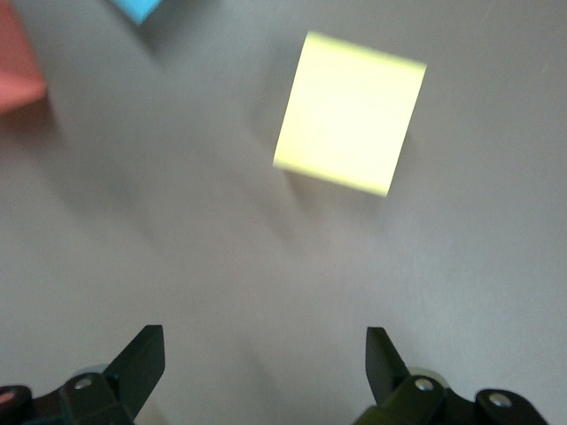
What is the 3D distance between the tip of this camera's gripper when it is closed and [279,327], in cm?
8.6

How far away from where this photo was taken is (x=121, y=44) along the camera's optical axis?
0.227 metres

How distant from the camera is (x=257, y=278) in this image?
0.244 meters

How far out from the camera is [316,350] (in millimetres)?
250

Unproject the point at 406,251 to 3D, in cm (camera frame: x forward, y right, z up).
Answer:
(23.7, 8.3, -2.4)

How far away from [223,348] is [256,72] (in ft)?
0.644

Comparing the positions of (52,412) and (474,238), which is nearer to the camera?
(52,412)

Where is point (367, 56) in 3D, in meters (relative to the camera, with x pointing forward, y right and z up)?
(0.166, 0.039, 0.078)

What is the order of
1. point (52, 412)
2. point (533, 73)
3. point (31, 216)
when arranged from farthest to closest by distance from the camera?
point (31, 216), point (533, 73), point (52, 412)

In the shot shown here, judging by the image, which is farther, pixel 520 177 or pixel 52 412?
pixel 520 177

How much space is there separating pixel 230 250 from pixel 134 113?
11.4 cm

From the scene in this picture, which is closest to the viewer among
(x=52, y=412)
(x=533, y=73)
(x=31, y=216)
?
(x=52, y=412)

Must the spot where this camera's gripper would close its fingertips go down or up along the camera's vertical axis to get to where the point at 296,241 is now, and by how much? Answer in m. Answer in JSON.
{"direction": "up", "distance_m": 0.045}

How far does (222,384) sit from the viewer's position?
0.257 metres

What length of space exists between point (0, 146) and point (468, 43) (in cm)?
32.4

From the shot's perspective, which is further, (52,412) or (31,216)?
(31,216)

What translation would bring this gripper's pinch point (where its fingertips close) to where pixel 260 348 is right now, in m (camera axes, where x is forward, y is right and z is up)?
(0.087, -0.009, -0.035)

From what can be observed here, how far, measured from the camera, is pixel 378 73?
0.547ft

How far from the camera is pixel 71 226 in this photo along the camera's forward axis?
244mm

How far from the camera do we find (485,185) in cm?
23.0

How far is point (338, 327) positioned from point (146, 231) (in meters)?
0.153

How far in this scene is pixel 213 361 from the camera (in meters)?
0.254

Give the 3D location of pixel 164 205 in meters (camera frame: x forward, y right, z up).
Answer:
(0.240, -0.085, 0.007)

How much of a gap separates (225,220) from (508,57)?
0.701 feet

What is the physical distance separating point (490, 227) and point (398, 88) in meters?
0.128

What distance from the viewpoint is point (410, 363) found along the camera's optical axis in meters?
0.248

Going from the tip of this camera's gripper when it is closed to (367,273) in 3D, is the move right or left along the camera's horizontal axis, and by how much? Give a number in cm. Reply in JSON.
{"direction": "right", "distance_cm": 6.7}
